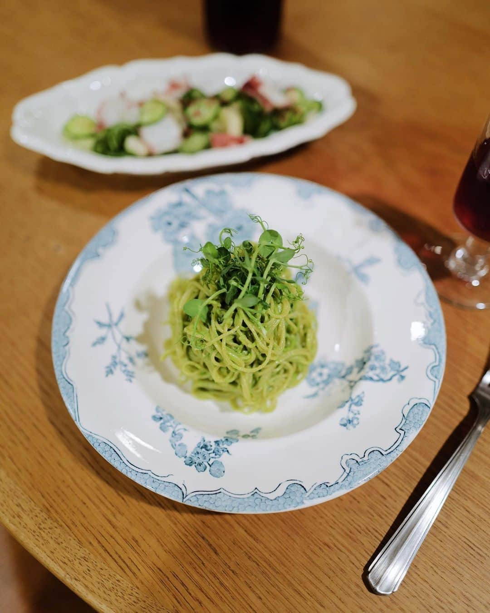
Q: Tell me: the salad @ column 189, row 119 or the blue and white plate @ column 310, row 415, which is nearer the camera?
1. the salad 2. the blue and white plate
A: 2. the blue and white plate
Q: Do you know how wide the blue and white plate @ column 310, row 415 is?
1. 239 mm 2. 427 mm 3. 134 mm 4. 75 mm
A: 1. 239 mm
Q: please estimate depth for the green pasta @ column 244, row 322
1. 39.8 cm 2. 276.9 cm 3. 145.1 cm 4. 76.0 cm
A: 1. 39.8 cm
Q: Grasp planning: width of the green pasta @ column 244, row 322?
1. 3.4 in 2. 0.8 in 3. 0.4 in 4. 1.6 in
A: 1. 3.4 in
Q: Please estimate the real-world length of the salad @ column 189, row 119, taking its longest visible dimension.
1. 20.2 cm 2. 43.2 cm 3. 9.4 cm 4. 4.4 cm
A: 1. 20.2 cm
